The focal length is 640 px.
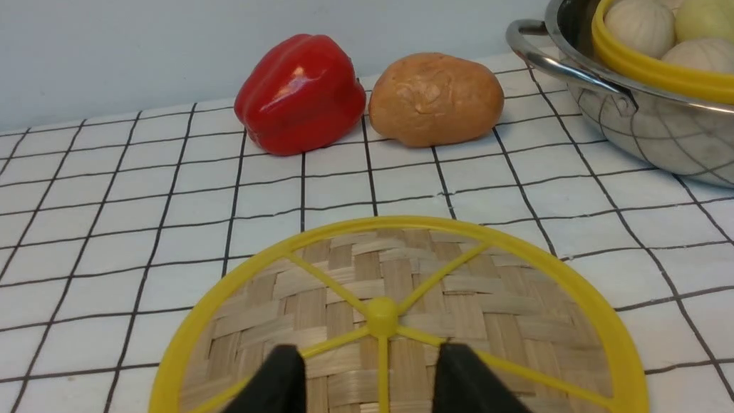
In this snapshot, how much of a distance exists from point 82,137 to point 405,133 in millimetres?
264

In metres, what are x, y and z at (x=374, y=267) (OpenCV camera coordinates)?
(0.004, 0.029, 0.306)

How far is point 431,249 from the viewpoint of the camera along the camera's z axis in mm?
316

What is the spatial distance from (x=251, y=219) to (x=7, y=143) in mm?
251

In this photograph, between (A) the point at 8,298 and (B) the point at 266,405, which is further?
(A) the point at 8,298

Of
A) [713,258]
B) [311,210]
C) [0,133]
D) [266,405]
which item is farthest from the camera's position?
[0,133]

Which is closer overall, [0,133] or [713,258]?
[713,258]

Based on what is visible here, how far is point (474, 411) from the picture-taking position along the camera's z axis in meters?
0.09

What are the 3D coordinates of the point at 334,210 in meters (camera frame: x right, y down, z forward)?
(-0.020, 0.002, 0.402)

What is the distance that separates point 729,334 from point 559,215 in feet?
0.36

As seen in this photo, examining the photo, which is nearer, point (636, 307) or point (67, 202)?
point (636, 307)

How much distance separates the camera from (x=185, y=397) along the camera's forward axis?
0.896 feet

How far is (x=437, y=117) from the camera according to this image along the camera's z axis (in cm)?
42.2

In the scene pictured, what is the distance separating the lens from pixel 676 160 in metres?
0.37

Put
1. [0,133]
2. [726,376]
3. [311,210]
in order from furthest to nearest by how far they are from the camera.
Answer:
[0,133], [311,210], [726,376]

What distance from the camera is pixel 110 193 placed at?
1.453 ft

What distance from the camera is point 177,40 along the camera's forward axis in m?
0.52

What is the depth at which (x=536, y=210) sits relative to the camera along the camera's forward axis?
1.252 ft

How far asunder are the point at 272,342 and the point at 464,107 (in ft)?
0.70

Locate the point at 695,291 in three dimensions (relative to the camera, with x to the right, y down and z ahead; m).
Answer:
(0.160, 0.041, 0.316)

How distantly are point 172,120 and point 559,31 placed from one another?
1.001ft

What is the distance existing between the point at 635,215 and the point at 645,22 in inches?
4.89

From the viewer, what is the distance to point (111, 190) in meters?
0.45
